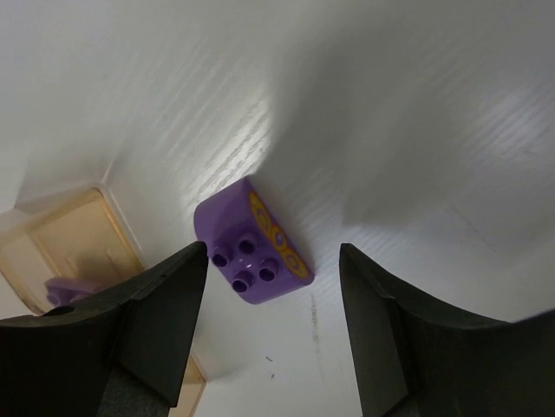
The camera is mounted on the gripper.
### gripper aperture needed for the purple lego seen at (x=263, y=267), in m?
0.036

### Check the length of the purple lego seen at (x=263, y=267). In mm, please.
60

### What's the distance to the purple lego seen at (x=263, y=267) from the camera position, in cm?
16.0

